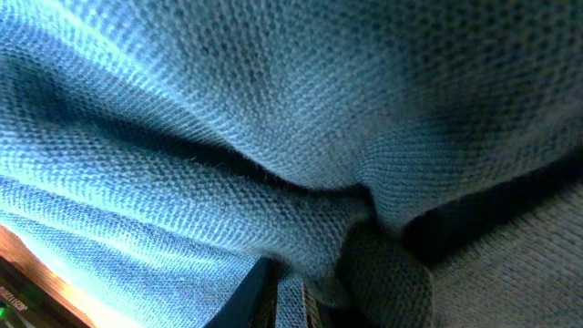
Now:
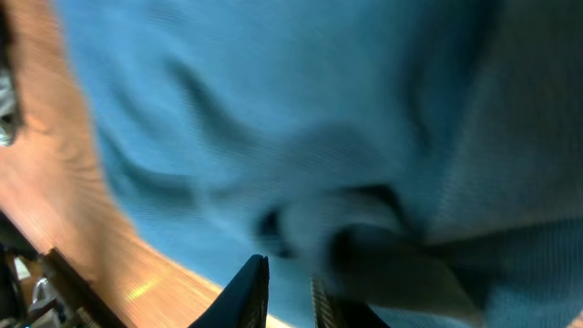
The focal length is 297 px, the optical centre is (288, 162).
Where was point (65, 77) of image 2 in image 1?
out of view
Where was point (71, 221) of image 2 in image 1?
out of view
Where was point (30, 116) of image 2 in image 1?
out of view
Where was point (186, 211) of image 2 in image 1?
hidden
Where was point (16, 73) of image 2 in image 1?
out of view
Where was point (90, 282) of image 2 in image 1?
[12, 261]
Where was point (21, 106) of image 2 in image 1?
out of view
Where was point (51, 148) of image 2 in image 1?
out of view
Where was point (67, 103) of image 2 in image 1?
out of view
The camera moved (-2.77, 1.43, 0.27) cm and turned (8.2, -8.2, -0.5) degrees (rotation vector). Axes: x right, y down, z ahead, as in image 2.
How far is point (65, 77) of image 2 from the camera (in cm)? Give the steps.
Match in image 1: out of view, so can't triangulate
Estimated depth ≈ 25.4 cm
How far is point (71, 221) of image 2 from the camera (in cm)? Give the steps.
Match in image 1: out of view, so can't triangulate
Estimated depth ≈ 34.5 cm
